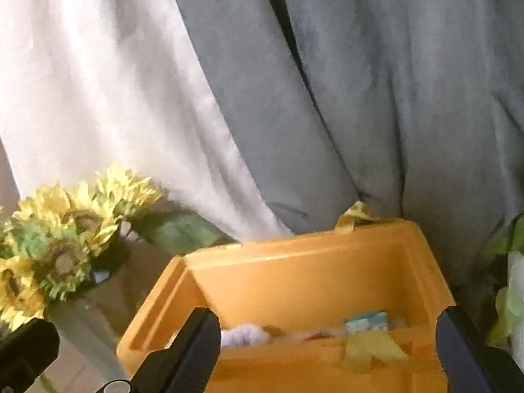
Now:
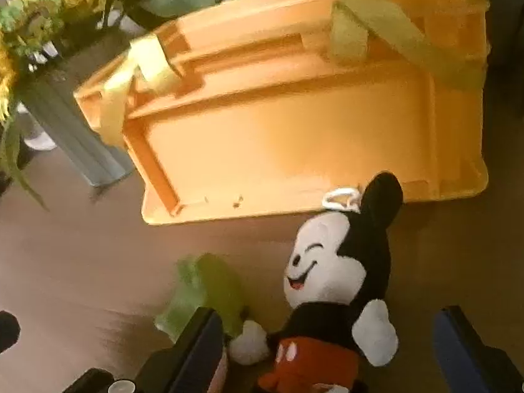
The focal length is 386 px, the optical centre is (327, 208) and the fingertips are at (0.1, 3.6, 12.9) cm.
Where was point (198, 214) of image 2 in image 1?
out of view
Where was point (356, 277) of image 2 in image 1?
out of view
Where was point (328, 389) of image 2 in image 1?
out of view
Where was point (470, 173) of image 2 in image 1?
out of view
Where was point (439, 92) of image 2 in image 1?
[417, 374]
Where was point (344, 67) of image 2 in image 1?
[350, 370]
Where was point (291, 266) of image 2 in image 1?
out of view
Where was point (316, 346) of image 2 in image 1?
out of view
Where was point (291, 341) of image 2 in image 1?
out of view
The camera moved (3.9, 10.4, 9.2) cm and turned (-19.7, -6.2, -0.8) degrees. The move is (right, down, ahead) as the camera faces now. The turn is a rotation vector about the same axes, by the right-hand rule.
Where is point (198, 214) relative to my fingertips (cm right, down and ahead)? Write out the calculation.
In image 1: out of view, so can't triangulate
Depth by eye ≈ 30.3 cm
Right of the camera ≈ -10.5 cm
Down from the camera ≈ 0.5 cm
Offset = (right, down, depth) - fingertips = (-10.5, 0.5, 30.3) - (0.1, 3.6, 12.9) = (-10.6, -3.1, 17.4) cm
Would the fingertips close on that exact spot? no
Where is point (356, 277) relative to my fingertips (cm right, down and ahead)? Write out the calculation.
In image 1: out of view, so can't triangulate
Depth by eye ≈ 18.5 cm
Right of the camera = (x - centre x) × depth / focal length = (356 - 327) × 18.5 / 386 = 1.4 cm
Down from the camera = (y - centre y) × depth / focal length = (277 - 208) × 18.5 / 386 = 3.3 cm
Offset = (right, down, depth) - fingertips = (1.4, 3.3, 18.5) - (0.1, 3.6, 12.9) = (1.3, -0.3, 5.6) cm
Would the fingertips close on that exact spot? no
